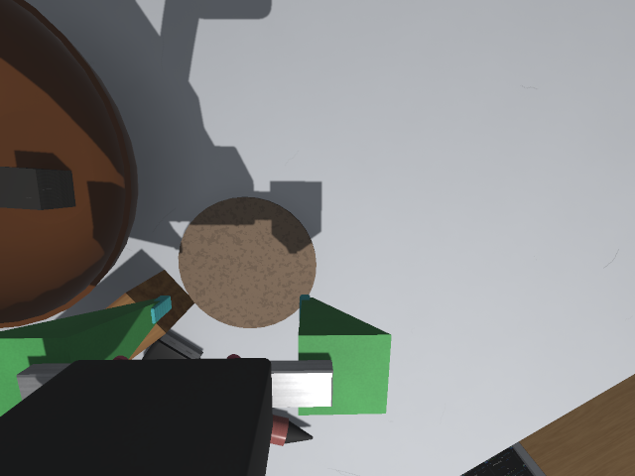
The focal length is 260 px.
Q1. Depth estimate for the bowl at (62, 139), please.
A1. Its depth is about 17.1 cm.

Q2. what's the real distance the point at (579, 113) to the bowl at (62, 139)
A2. My estimate is 34.7 cm.

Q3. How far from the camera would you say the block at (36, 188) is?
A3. About 15.4 cm from the camera.

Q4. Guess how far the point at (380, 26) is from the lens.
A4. Around 16.7 cm.

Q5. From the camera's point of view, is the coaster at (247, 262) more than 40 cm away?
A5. No

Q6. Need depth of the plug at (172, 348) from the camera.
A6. That's 20.0 cm.

